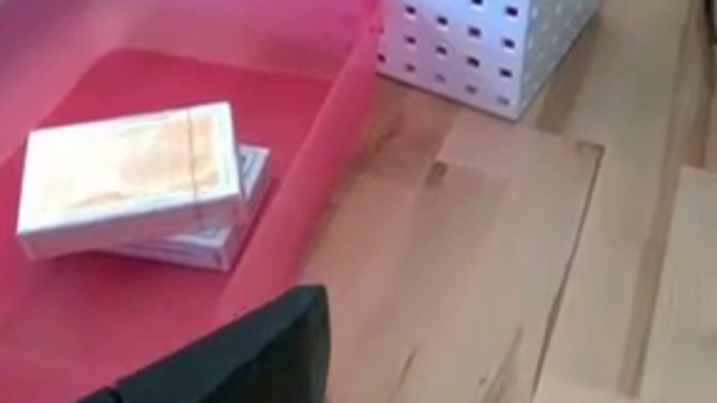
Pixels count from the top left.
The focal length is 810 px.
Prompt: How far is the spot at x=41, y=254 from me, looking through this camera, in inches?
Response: Approximately 15.0 in.

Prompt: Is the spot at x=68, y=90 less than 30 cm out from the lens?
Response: no

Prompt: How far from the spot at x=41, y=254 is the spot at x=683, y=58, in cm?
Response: roughly 37.9 cm

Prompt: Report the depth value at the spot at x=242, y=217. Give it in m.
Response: About 0.388 m from the camera.

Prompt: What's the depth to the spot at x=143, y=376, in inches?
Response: Roughly 3.3 in.

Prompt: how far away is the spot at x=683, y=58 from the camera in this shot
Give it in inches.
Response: About 19.4 in.

